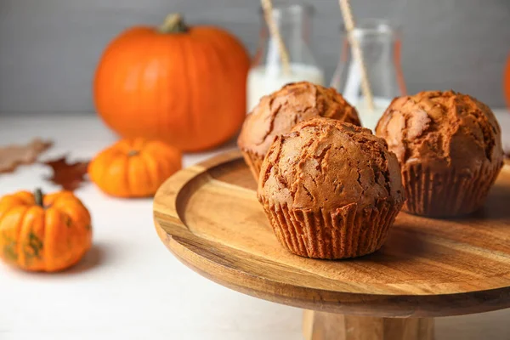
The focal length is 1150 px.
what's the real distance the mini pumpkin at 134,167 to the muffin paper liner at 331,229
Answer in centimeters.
approx 30.0 centimeters
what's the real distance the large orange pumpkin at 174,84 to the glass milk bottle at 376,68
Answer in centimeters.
approx 21.0 centimeters
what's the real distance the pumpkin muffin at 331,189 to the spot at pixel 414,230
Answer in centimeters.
approx 8.0 centimeters
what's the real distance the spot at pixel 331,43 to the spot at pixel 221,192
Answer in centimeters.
approx 41.2 centimeters
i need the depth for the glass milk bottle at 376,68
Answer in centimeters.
Roughly 90.4 centimeters from the viewpoint.
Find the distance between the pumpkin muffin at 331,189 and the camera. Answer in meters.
It's 0.664 meters away.
